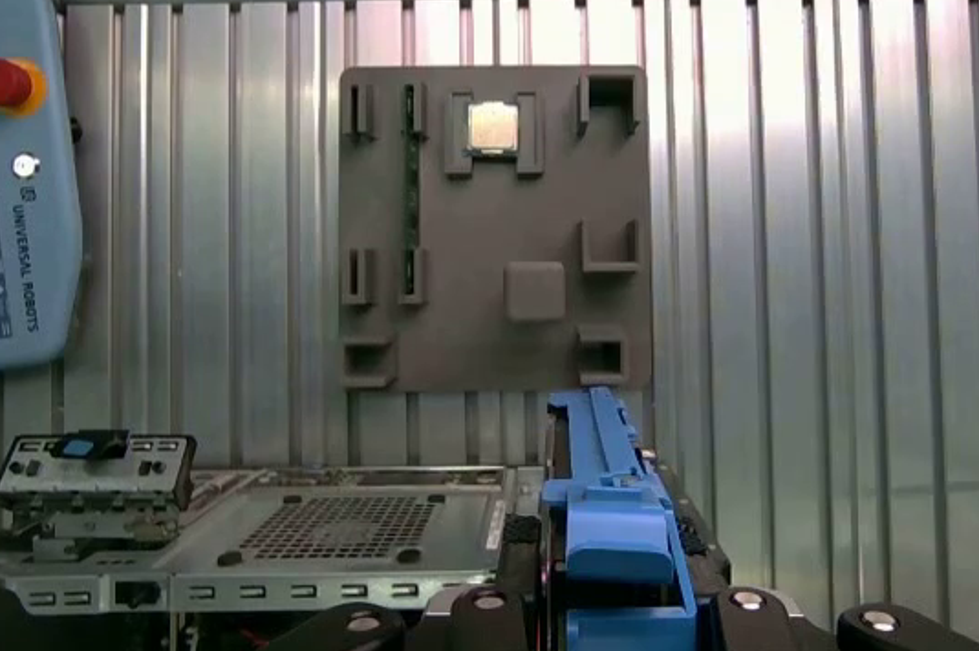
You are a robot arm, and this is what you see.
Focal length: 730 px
- I'm about to grab the grey holder plate at (494, 222). How wide is it?
- Around 20 centimetres.
